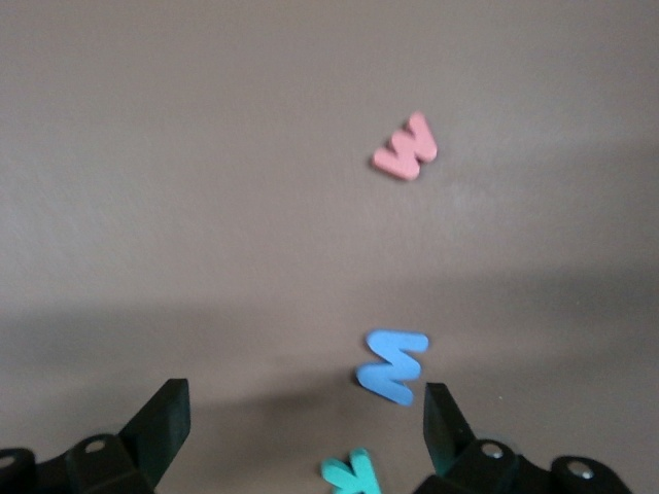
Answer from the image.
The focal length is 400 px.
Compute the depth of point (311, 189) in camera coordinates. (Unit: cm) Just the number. 21.5
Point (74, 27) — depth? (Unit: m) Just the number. 0.206
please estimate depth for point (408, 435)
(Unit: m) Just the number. 0.217
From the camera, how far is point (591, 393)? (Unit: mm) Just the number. 226
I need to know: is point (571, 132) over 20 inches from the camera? Nope
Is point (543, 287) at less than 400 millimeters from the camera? Yep
